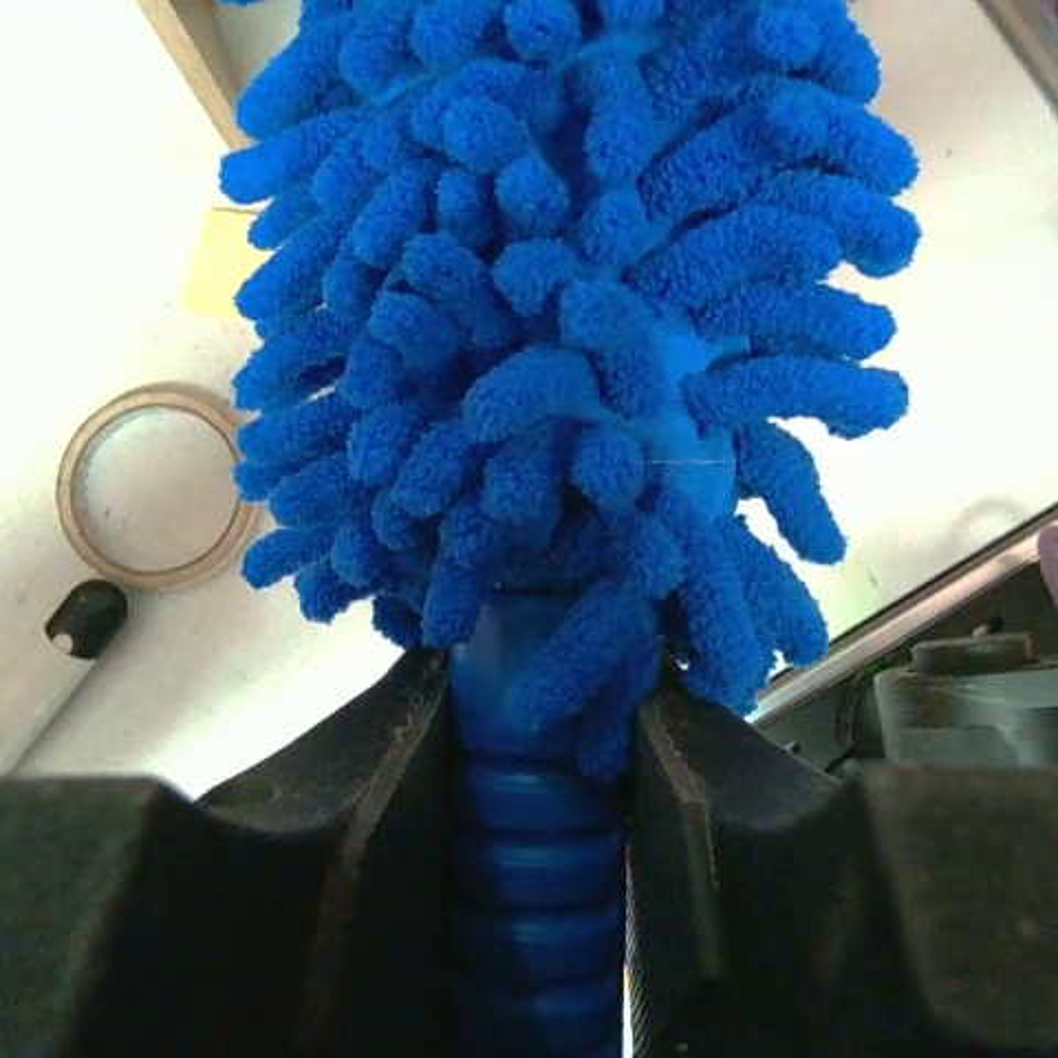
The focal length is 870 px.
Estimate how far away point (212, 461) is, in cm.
40.7
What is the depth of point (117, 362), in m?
0.413
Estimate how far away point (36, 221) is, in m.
0.422
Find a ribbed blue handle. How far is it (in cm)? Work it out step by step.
Pixel: (538, 832)
Opposite edges: (455, 826), (622, 826)
Span in the image = 622 - 455 = 167 px
Real span ≈ 2.1 cm
Distance = focal length * real span / span in the image = 870 * 2.1 / 167 = 10.9 cm
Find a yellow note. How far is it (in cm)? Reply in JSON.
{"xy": [225, 258], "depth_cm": 41.8}
